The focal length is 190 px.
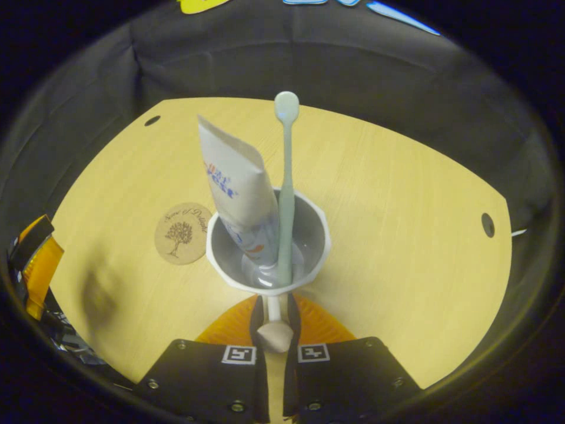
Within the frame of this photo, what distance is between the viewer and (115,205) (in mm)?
257

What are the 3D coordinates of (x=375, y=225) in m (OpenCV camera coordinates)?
(0.120, 0.019, 0.224)

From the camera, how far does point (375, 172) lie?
270 millimetres

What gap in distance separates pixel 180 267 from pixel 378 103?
1.671 feet

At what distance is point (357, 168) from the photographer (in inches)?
10.86

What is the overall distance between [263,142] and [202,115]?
21.8 centimetres

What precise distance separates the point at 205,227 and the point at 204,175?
0.331 ft

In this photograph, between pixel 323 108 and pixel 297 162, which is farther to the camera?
pixel 323 108

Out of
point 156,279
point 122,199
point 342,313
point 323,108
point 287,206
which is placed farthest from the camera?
point 323,108

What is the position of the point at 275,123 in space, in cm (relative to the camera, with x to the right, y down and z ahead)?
(-1.2, -19.9, 34.0)

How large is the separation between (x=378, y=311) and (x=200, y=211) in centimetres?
26.4

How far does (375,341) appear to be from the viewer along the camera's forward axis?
0.061 metres

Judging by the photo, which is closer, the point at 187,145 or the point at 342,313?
the point at 342,313

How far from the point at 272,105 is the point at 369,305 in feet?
1.527

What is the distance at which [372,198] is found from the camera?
0.246 metres

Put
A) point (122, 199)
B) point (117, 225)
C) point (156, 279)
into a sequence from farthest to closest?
1. point (122, 199)
2. point (117, 225)
3. point (156, 279)

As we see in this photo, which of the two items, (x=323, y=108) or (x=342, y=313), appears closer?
(x=342, y=313)

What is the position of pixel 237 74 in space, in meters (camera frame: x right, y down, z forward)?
(-0.121, -0.446, 0.393)

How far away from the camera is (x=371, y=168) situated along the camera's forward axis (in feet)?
0.900

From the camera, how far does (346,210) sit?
238mm

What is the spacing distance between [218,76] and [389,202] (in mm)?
599

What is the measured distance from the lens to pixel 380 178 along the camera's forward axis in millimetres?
263

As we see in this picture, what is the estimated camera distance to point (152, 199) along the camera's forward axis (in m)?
0.257
